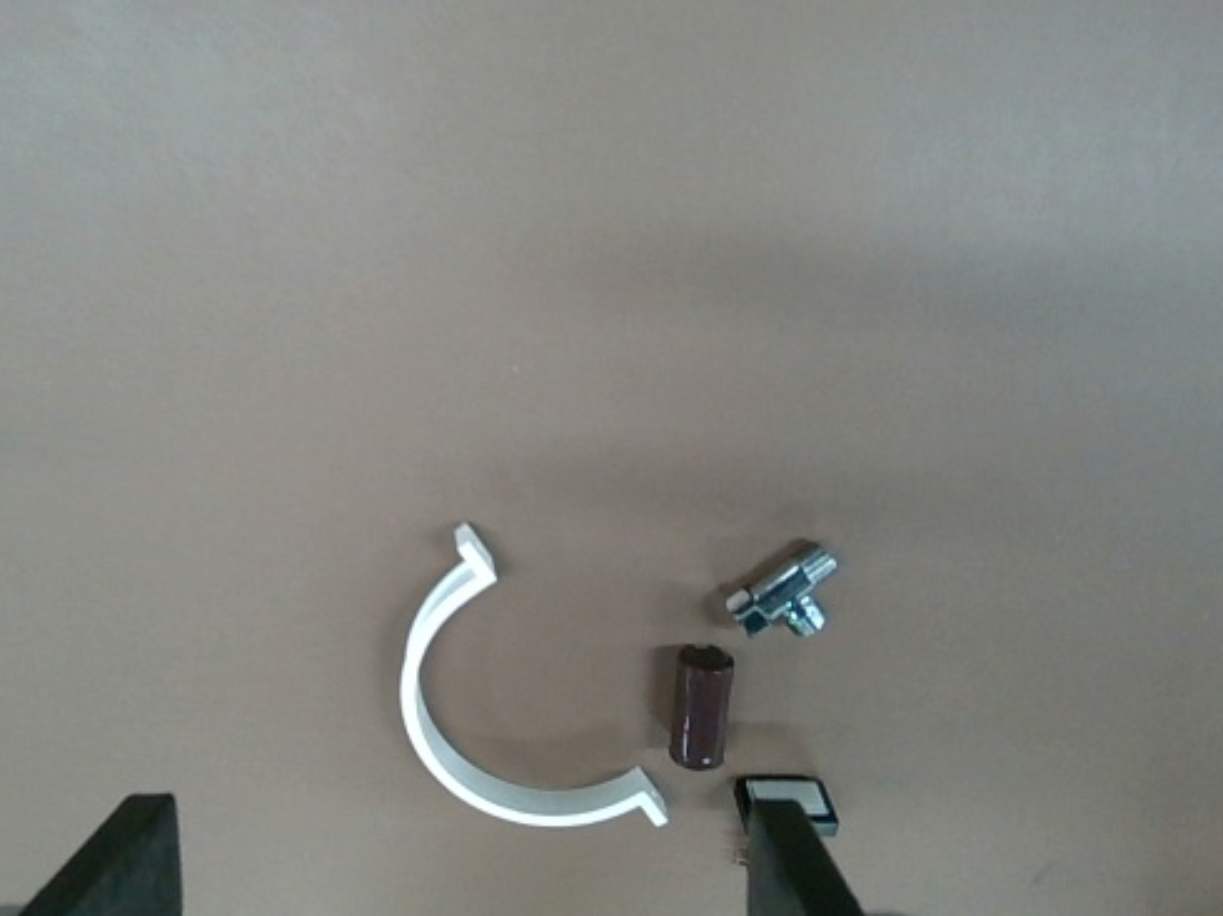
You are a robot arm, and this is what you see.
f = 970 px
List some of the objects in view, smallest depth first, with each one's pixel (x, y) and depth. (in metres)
white curved plastic part: [475, 572], 0.482 m
silver metal connector: [787, 595], 0.496 m
dark brown cylinder: [702, 692], 0.504 m

